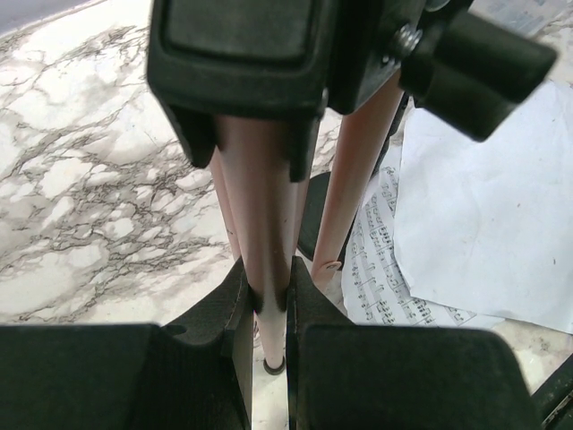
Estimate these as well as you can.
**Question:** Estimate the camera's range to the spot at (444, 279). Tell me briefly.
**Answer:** Its depth is about 35 centimetres.

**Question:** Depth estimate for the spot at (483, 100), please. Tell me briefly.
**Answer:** The depth is 6 centimetres.

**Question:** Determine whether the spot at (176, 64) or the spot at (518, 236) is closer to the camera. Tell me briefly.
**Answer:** That would be the spot at (176, 64).

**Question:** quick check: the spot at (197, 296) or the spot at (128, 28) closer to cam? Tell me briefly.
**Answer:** The spot at (197, 296) is the nearer one.

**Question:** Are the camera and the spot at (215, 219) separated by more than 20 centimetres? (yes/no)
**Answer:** Yes.

